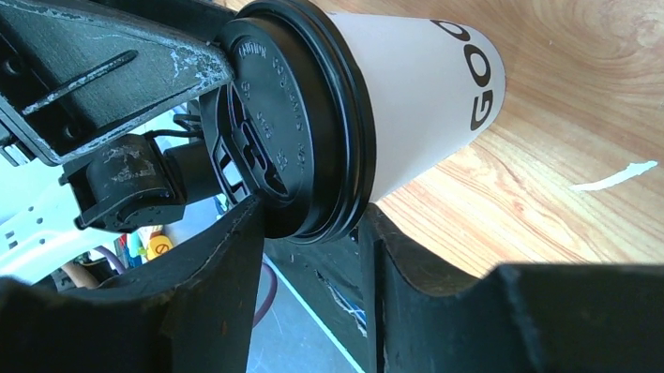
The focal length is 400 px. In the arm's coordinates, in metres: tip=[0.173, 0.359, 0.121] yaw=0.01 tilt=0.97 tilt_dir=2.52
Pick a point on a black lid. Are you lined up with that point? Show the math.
Black lid: pixel (294, 114)
Going straight down, the gripper lands at: (474, 143)
Error right in the image ≈ 0.010 m, ignoring height (the point only appears left of the landing spot because of the viewpoint)
Error up in the image ≈ 0.039 m
Image right, in the arm's axes = (cos(yaw), sin(yaw)) = (cos(0.01), sin(0.01)) = (1.000, 0.010)
Image up, in the arm's axes = (-sin(yaw), cos(yaw)) = (-0.010, 1.000)
Move = error right × image right + error up × image up = 0.010 × (1.000, 0.010) + 0.039 × (-0.010, 1.000) = (0.010, 0.039) m
New position = tip + move = (0.173, 0.359) + (0.010, 0.039) = (0.183, 0.398) m
Distance to move = √(0.010² + 0.039²) = 0.040 m
Lined up (within 0.02 m)? 0.040 ≥ 0.02, so no
